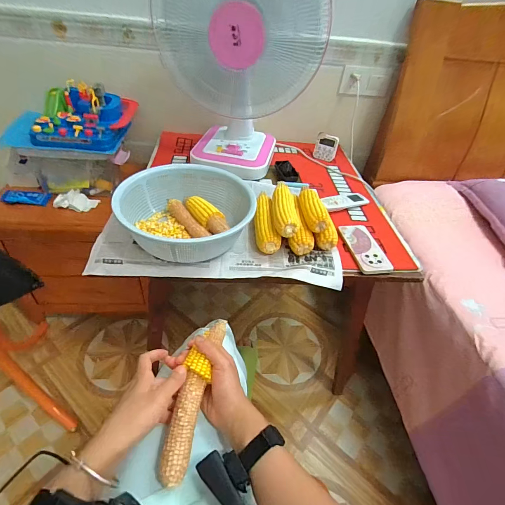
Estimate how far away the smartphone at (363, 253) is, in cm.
73.6
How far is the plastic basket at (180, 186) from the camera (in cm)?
68.9
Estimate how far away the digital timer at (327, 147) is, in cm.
109.2
